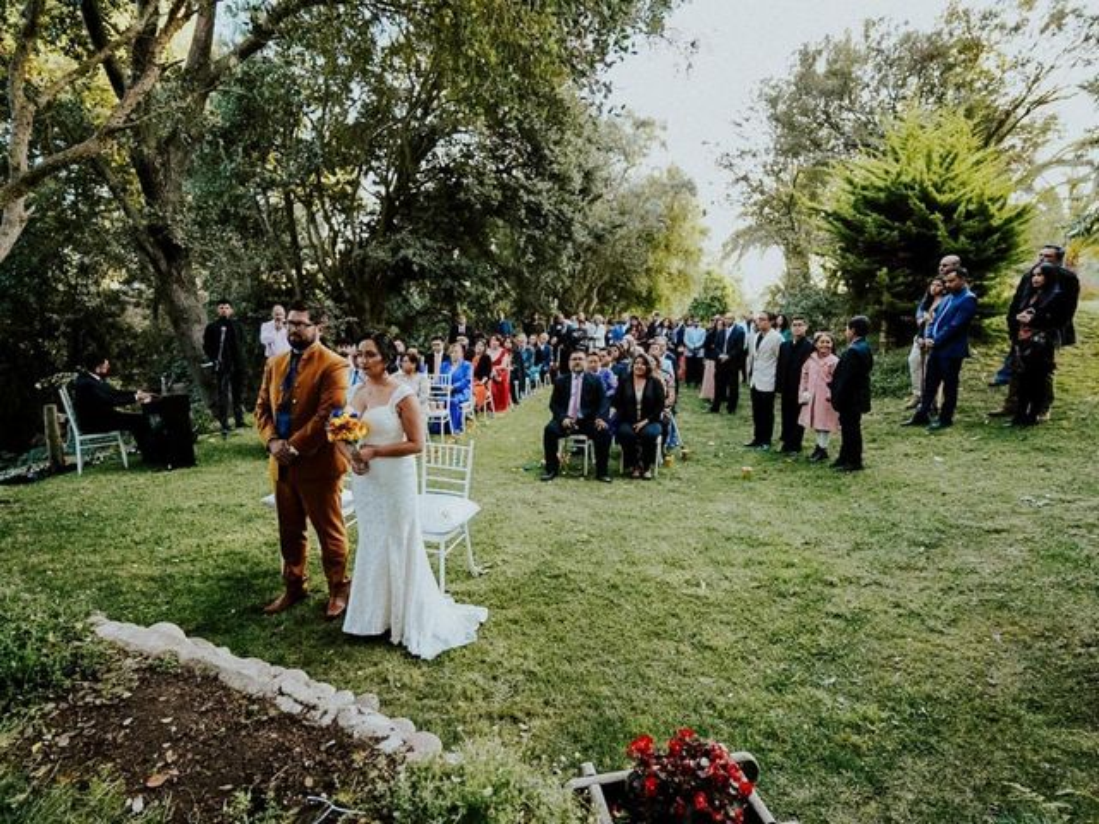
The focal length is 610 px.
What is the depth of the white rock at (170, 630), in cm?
370.3
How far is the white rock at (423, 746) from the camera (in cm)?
273.4
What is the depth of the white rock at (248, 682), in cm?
310.7
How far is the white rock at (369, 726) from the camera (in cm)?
274.0
